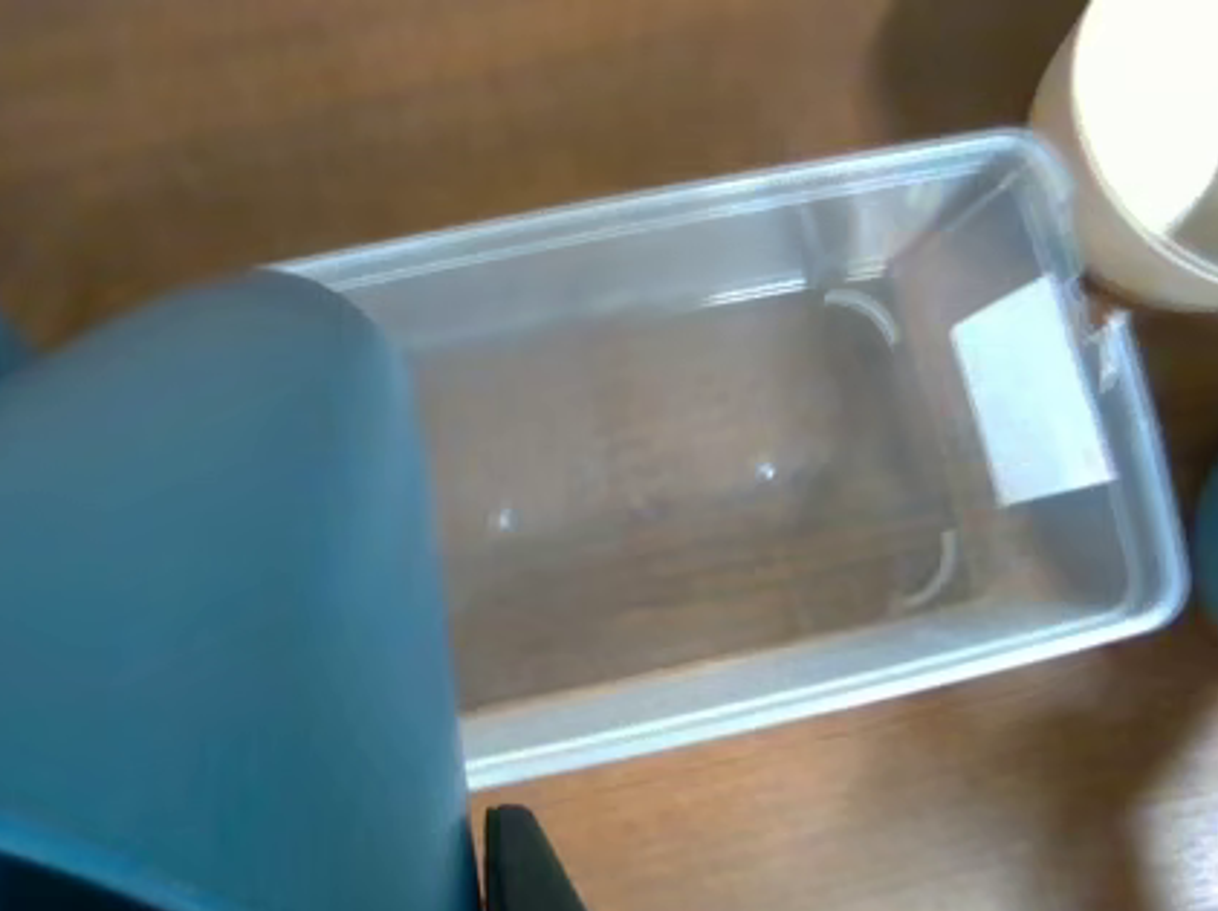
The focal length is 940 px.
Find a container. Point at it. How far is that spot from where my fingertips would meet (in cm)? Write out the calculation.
Where the fingertips would meet: at (471, 854), depth: about 9.5 cm
Container: at (788, 420), depth: about 42.8 cm
Forward = object depth - fingertip depth = 42.8 - 9.5 = 33.3 cm
Right of the fingertips: about 14.1 cm
Down from the fingertips: about -8.0 cm
Total distance = sqrt(forward^2 + right^2 + down^2) = sqrt(33.3^2 + 14.1^2 + (-8.0)^2) = 37.0 cm
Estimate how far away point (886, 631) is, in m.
0.415
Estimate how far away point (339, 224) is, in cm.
43.3
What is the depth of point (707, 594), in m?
0.416
